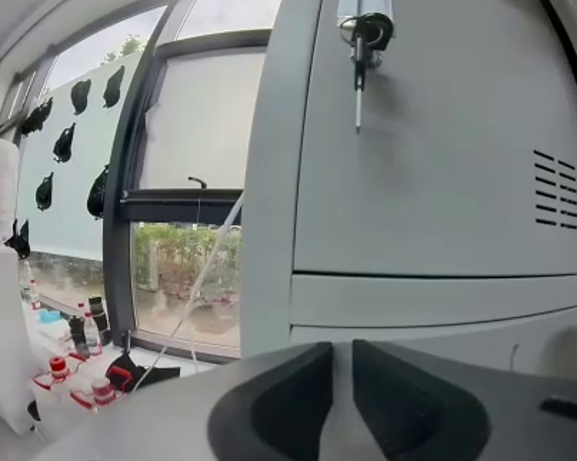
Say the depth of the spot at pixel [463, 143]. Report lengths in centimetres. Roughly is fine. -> ~10 centimetres
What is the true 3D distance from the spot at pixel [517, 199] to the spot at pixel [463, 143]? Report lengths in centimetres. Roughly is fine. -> ~6 centimetres
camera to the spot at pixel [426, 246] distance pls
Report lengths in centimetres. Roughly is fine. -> ~11 centimetres
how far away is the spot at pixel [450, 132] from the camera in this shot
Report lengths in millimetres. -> ~104 millimetres
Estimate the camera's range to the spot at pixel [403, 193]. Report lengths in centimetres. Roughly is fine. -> ~11 centimetres
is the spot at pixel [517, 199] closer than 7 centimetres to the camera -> no
